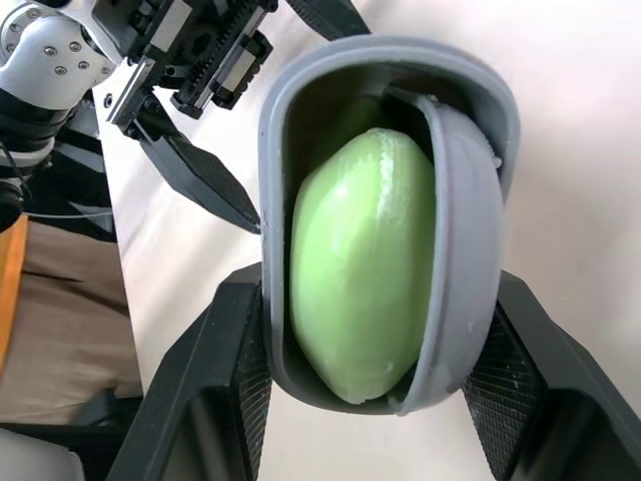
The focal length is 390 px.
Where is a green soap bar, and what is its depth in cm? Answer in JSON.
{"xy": [366, 205], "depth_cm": 5.5}
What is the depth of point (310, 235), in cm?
6.0
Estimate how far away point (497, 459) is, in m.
0.068
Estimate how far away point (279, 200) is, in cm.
6.4
